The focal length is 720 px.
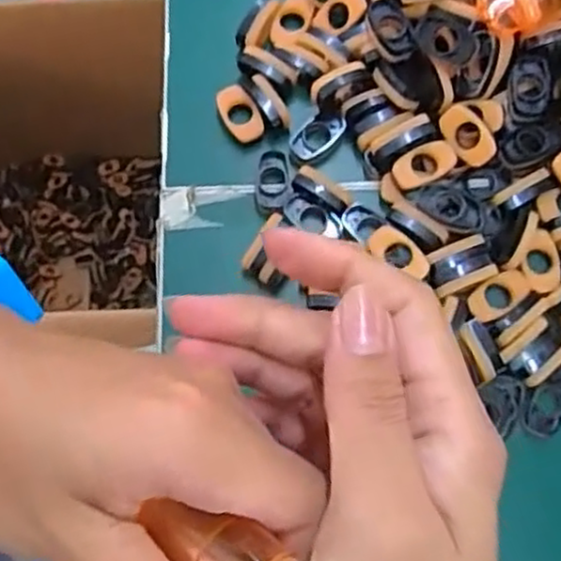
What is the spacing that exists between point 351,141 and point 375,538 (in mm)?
270

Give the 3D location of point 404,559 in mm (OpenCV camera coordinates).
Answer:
(25, 56, 142)

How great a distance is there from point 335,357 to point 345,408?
0.01m

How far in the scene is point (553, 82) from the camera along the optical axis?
1.227 ft

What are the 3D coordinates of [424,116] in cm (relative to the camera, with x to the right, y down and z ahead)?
(7.3, -8.4, 36.8)

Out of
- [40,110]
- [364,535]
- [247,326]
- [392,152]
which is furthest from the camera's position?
[40,110]

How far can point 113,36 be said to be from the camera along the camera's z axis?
0.78m

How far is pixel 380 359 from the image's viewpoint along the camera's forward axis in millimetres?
172

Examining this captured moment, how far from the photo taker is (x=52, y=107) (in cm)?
84.6

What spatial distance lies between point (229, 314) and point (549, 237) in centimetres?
22.8

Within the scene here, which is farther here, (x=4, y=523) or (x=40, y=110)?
(x=40, y=110)

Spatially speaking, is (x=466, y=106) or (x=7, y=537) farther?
(x=466, y=106)

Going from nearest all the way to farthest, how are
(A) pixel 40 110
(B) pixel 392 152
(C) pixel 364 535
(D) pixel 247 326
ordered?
1. (C) pixel 364 535
2. (D) pixel 247 326
3. (B) pixel 392 152
4. (A) pixel 40 110

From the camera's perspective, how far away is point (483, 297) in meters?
0.36

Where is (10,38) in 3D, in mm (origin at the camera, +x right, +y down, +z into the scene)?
(-294, -264, 784)

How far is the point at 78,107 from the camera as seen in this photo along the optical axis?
2.779 ft

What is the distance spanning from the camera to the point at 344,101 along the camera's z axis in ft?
1.26

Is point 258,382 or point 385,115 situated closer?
point 258,382

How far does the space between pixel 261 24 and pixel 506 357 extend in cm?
21.7

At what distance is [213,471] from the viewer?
0.521 feet

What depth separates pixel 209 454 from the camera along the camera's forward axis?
15.9cm

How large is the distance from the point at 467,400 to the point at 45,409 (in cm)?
9.8

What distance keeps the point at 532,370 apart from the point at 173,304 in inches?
8.40
